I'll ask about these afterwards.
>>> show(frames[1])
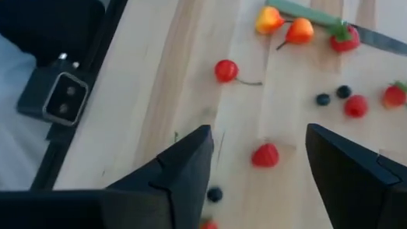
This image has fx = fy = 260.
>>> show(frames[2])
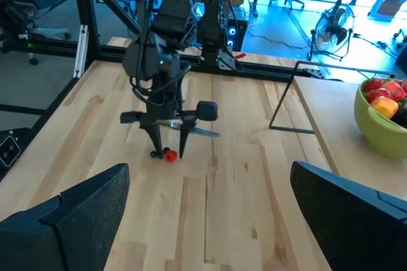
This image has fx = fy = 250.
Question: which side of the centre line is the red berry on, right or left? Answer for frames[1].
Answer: Right.

